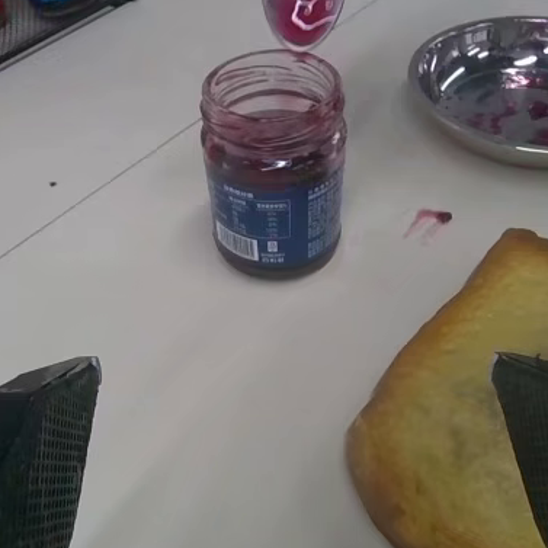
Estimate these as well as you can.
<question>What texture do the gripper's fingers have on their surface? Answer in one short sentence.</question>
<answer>They have a fine grid-like texture.</answer>
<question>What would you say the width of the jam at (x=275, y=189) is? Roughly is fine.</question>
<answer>About 5 cm</answer>
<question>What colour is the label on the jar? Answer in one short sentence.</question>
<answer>The label on the jar is dark blue.</answer>
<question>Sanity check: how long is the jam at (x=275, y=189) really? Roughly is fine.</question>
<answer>About 9 cm</answer>
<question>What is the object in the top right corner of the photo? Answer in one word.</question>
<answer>Bowl</answer>
